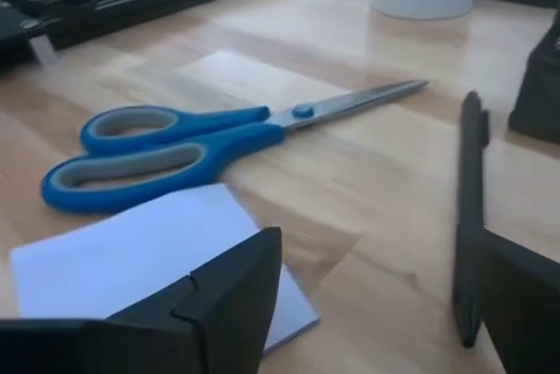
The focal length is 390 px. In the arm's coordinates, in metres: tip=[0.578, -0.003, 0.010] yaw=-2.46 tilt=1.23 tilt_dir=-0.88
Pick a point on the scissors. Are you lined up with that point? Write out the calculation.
Scissors: at (194, 142)
Going straight down, the gripper lands at: (371, 292)
Error right in the picture ≈ -0.076 m
Error up in the picture ≈ 0.072 m
Picture right, in the arm's axes = (cos(yaw), sin(yaw)) = (cos(-2.46), sin(-2.46)) = (-0.777, -0.630)
Picture up, in the arm's axes = (-sin(yaw), cos(yaw)) = (0.630, -0.777)
Move = error right × picture right + error up × picture up = -0.076 × (-0.777, -0.630) + 0.072 × (0.630, -0.777) = (0.104, -0.008) m
Goal = tip + move = (0.578, -0.003) + (0.104, -0.008) = (0.682, -0.011) m
Length of the move = √(0.104² + (-0.008)²) = 0.104 m
Lined up (within 0.02 m)? 0.104 ≥ 0.02, so no
